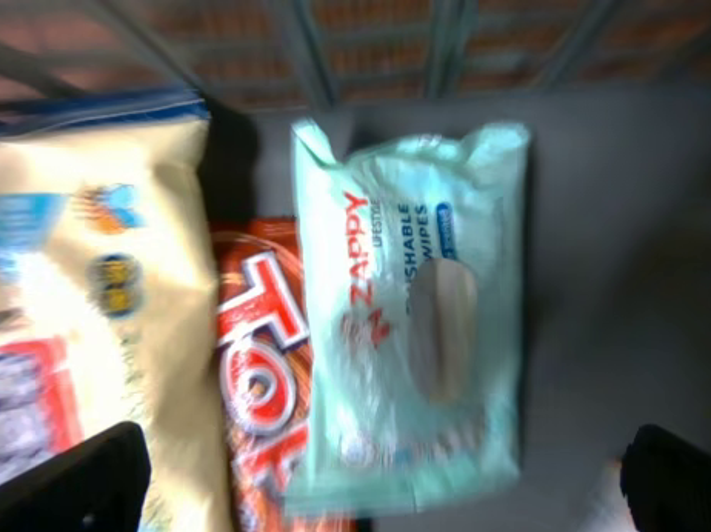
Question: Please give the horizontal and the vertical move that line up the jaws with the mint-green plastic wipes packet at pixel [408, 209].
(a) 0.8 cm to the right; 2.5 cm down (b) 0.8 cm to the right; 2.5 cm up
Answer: (b)

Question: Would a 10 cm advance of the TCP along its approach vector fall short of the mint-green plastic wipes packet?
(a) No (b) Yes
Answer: (a)

